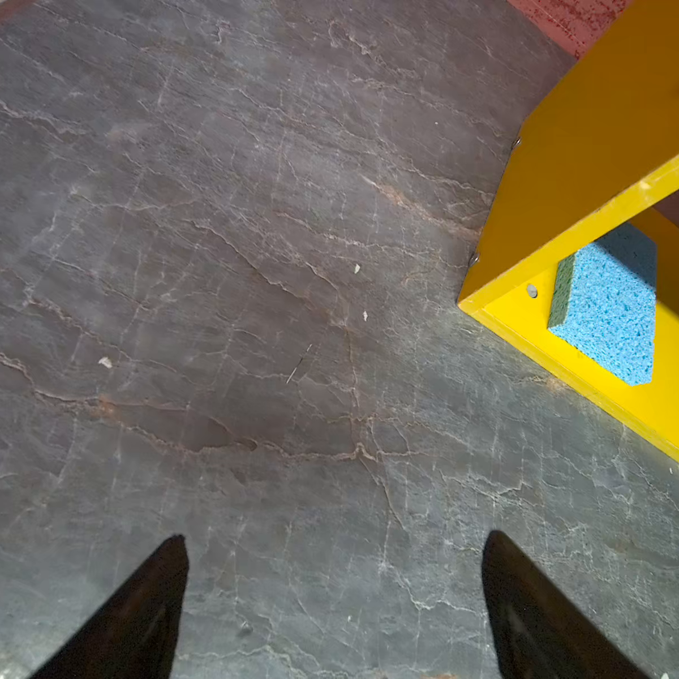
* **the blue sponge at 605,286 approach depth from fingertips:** 19.1 centimetres
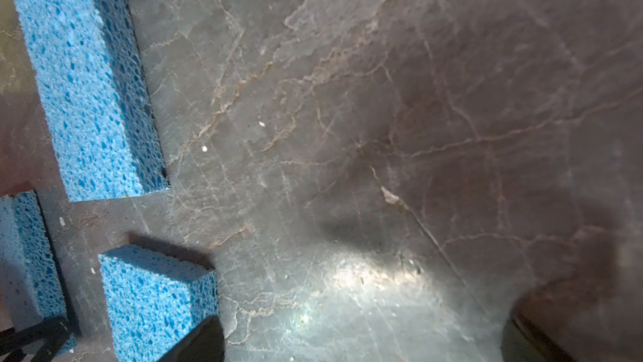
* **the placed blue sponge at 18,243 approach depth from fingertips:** 11.2 centimetres
